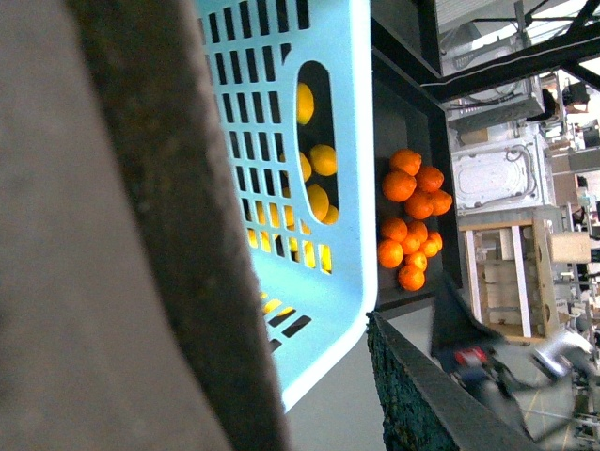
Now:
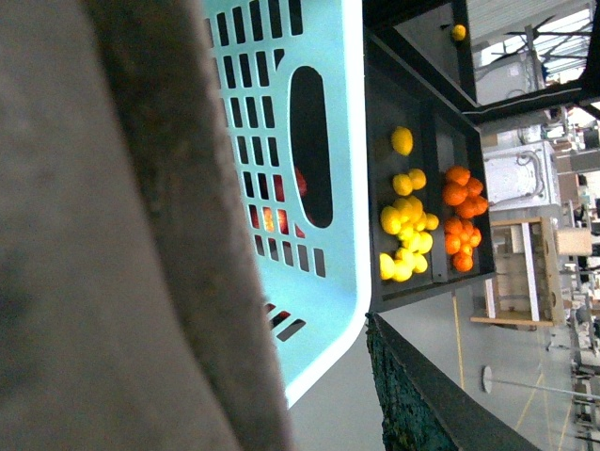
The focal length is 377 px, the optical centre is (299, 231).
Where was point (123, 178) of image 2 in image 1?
moved
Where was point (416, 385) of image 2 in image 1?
on the gripper
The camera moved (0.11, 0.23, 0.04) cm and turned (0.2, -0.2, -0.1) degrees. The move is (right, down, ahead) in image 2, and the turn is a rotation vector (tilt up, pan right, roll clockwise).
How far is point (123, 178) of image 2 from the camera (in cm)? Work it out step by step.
Same point in image 1: it moved, so can't triangulate
Depth ≈ 6.8 cm
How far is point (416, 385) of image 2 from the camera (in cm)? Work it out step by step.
Same point in image 1: it moves with the camera, so can't triangulate
Depth ≈ 6.9 cm
